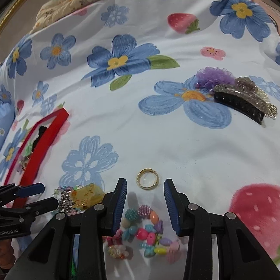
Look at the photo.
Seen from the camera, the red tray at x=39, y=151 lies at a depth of 23.1 cm.
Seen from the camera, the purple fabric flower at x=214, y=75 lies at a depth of 18.5 cm.
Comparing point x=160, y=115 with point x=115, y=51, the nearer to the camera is point x=160, y=115.
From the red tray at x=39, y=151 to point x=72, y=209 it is 17.2 cm.
